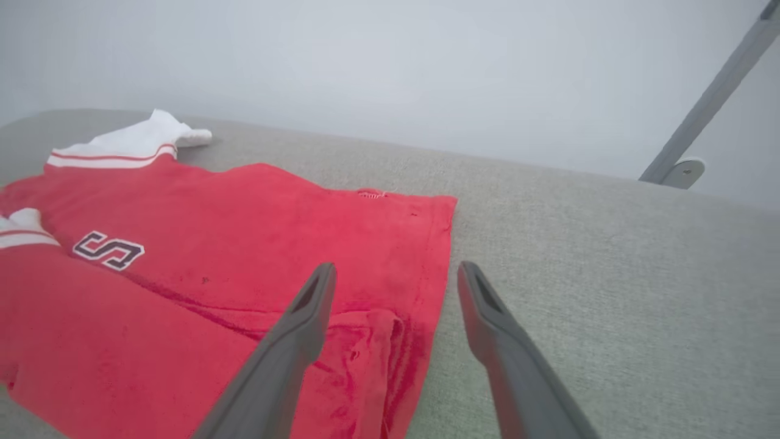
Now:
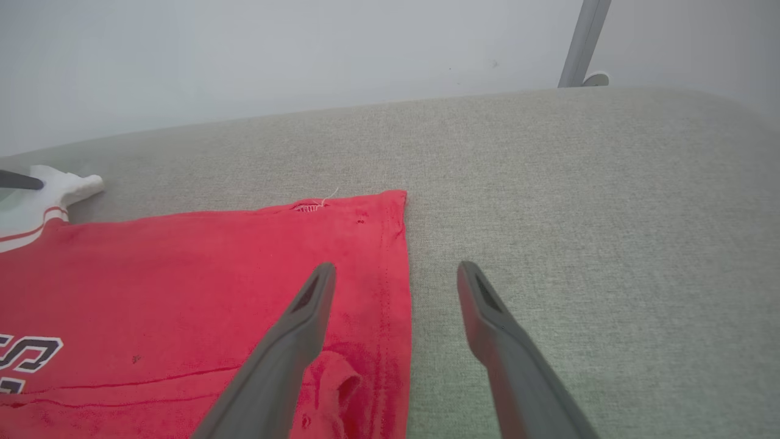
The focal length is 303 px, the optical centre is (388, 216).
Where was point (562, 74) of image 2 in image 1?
[658, 154]
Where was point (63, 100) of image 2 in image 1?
[143, 68]
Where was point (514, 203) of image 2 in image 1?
[578, 342]
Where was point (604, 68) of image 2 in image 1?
[701, 156]
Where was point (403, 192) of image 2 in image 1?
moved
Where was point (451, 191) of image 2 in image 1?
[508, 302]
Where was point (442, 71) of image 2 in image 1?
[521, 125]
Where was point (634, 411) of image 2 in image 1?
out of view
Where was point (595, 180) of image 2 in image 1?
[679, 337]
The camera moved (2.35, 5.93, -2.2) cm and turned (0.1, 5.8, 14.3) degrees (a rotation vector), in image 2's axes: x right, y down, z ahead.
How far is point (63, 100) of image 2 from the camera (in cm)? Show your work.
Same point in image 1: (143, 68)
Lens distortion: too large to triangulate
Depth ≈ 49.8 cm
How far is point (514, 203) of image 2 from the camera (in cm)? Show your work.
Same point in image 1: (578, 342)
Lens distortion: small
With the camera's turn undone = (578, 342) rotated by (-0.1, -5.8, -14.3) degrees = (561, 291)
Shift in y = 291 − 203 = 88 px
Pixels from centre = 291 − 216 = 75 px
Depth = (focal length × move down − pixels from centre × move ahead) / shift = (303 × 5.93 − 75 × (-2.2)) / 88 = (1796.79 − (-165)) / 88 = 1961.79 / 88 = 22.3 cm
